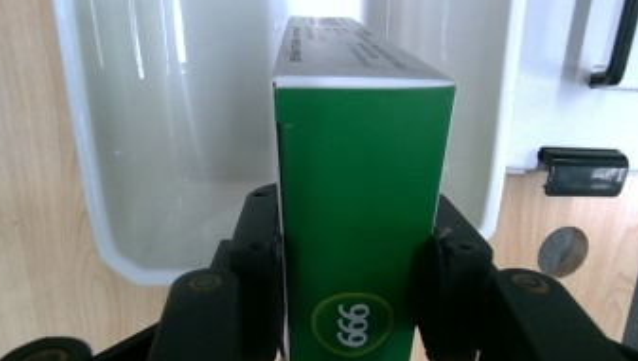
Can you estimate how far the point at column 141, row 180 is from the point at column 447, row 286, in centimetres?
22.9 cm

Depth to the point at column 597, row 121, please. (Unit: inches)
11.8 in

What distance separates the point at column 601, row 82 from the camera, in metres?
0.271 m

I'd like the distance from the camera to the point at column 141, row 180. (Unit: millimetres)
259 mm

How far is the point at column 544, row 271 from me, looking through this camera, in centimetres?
36.5 cm

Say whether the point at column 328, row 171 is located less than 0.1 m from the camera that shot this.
yes

